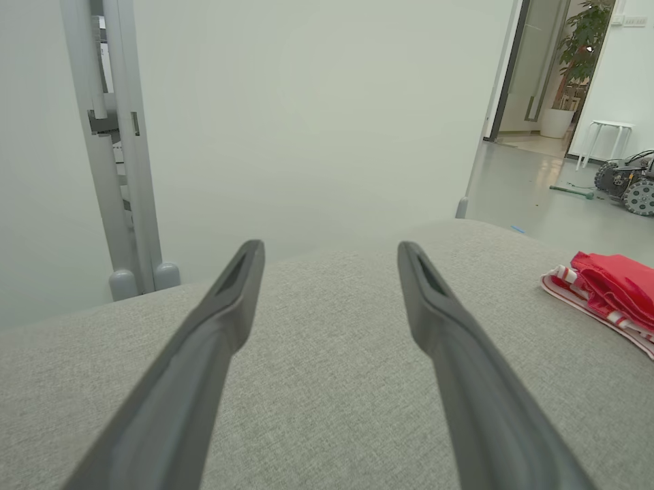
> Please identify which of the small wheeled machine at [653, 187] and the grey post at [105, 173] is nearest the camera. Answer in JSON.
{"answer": "grey post"}
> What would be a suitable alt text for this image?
A gripper's two fingers extend over a grey surface in a bright room, with folded red and white fabric off to the right.
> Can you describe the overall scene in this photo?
Two grey gripper fingers reach over a grey, fabric-like surface, with folded fabric in red and white at the right. Pale panels with grey uprights stand behind it. In the background at the right are a shiny floor, a wheeled machine, a white stool and a potted plant by a doorway.
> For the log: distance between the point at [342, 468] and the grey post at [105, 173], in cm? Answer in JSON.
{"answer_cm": 53.7}
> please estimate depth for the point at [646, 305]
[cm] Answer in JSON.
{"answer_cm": 30.2}
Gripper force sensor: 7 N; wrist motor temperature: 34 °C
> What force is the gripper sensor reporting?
7 N
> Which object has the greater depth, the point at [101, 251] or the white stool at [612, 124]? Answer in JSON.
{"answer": "white stool at [612, 124]"}
